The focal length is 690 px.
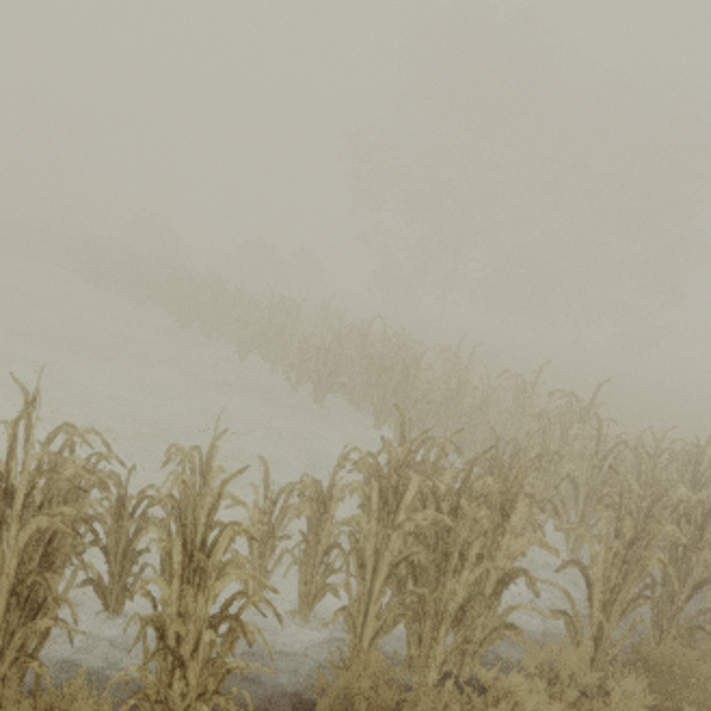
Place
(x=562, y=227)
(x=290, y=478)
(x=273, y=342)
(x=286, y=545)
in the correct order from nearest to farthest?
(x=286, y=545)
(x=290, y=478)
(x=273, y=342)
(x=562, y=227)

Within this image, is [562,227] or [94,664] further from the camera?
[562,227]

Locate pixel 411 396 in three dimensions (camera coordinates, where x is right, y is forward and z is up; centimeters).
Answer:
(104, 1309, -82)

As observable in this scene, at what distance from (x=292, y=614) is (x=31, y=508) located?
254cm

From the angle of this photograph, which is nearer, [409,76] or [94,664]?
[94,664]

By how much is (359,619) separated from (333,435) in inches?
306

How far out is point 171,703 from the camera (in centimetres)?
397

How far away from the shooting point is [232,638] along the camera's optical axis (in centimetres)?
391

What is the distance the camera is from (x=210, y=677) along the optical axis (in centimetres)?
391

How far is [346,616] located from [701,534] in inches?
138

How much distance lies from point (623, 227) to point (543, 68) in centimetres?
943

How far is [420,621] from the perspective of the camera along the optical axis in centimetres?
562

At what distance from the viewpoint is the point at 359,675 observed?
15.5 ft

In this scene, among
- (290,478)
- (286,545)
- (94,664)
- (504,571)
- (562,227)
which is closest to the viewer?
(94,664)

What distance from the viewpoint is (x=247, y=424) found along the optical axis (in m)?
12.9

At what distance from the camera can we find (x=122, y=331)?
1994 centimetres

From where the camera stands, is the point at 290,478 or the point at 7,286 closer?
the point at 290,478
